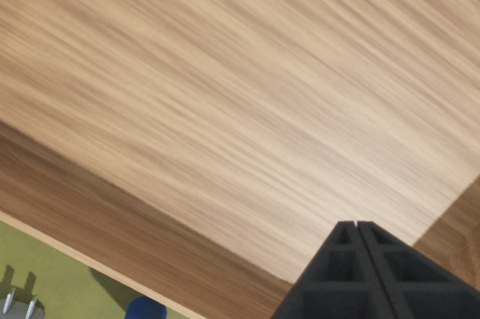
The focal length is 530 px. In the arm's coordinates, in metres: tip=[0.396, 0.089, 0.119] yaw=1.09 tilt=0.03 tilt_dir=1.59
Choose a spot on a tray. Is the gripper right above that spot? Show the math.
Tray: at (289, 85)
Going straight down, the gripper lands at: (297, 50)
Gap right in the picture ~ -0.003 m
Gap up in the picture ~ -0.018 m
Picture right, in the arm's axes = (cos(yaw), sin(yaw)) = (cos(1.09), sin(1.09)) = (0.462, 0.887)
Picture up, in the arm's axes = (-sin(yaw), cos(yaw)) = (-0.887, 0.462)
Move = gap right * picture right + gap up * picture up = -0.003 * (0.462, 0.887) + (-0.018) * (-0.887, 0.462) = (0.015, -0.011) m
New position = tip + move = (0.396, 0.089) + (0.015, -0.011) = (0.411, 0.078) m
Distance to move = sqrt(0.015**2 + (-0.011)**2) = 0.019 m
Lined up (within 0.02 m)? 0.019 < 0.02, so yes
